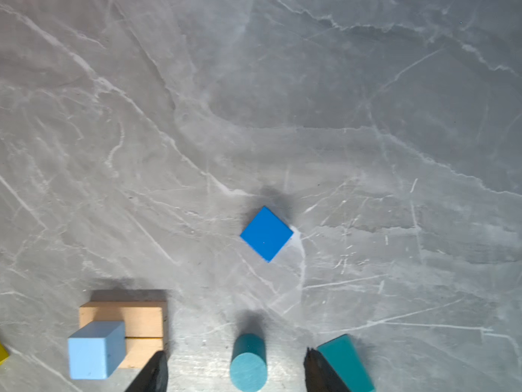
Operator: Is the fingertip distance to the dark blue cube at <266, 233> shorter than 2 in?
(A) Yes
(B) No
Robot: B
